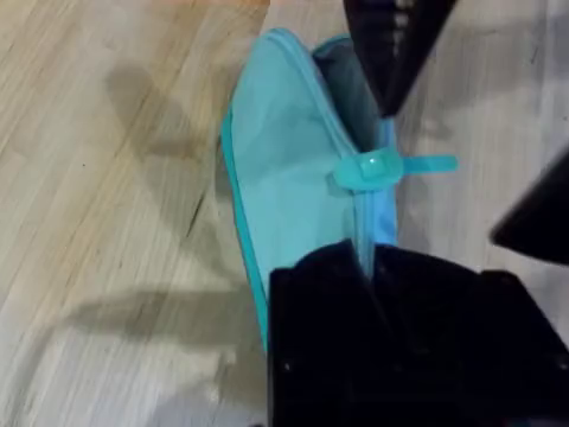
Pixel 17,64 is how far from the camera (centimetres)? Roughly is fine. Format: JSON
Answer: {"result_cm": 30}
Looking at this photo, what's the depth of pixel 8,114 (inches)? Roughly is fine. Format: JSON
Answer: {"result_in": 11}
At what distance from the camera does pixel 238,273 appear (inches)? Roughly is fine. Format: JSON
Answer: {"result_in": 11}
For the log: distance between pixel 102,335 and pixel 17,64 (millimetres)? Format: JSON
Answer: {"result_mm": 205}
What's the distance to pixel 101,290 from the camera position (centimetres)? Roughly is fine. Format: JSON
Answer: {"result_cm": 26}
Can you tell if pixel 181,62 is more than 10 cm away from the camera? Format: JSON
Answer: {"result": true}
